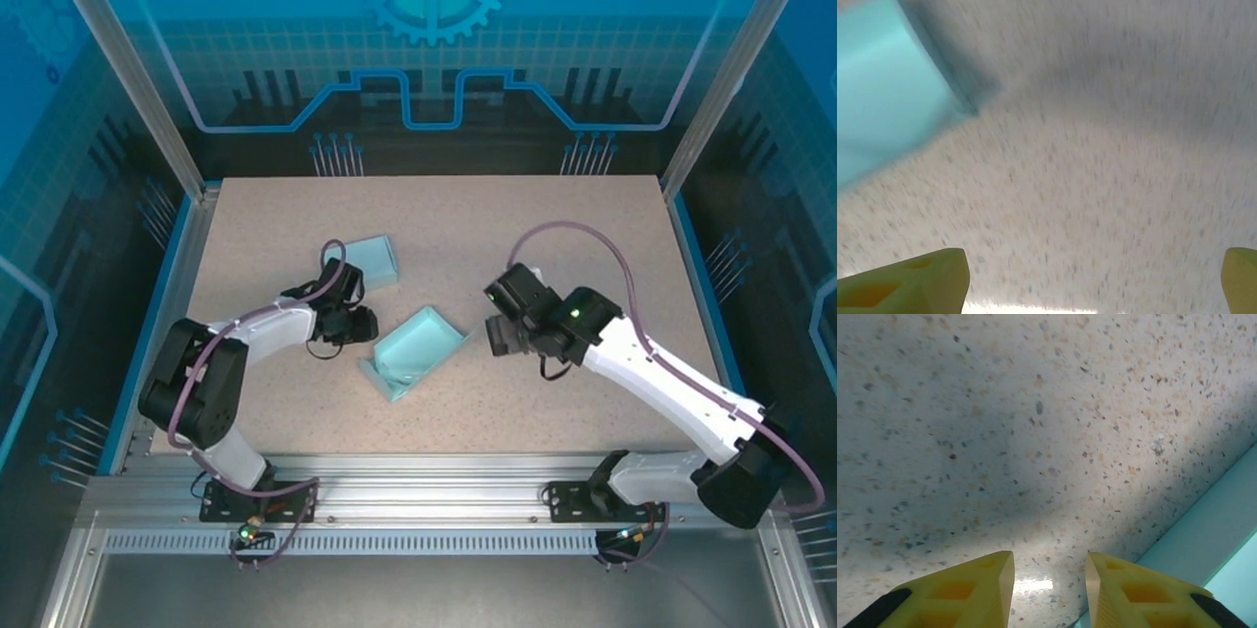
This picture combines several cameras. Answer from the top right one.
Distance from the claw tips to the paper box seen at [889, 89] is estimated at 25.4 centimeters.
